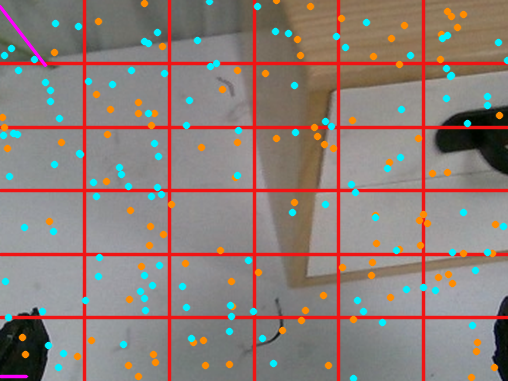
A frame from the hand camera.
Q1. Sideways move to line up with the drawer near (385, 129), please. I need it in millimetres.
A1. Right: 81 mm

